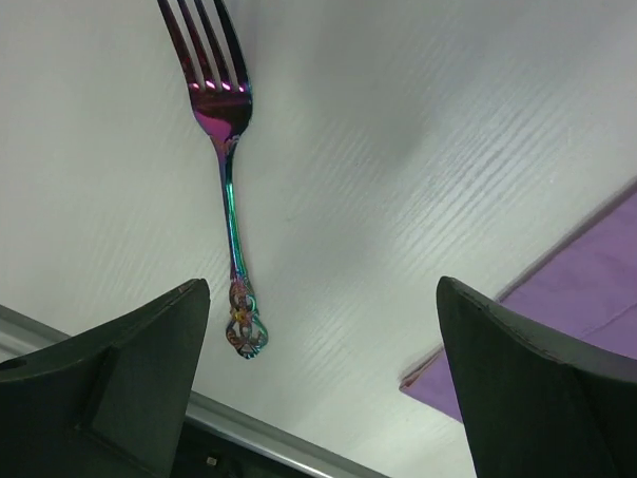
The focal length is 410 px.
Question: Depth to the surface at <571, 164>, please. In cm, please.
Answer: 16.9 centimetres

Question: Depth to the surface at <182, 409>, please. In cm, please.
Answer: 12.4 centimetres

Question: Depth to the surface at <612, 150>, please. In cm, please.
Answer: 16.4 centimetres

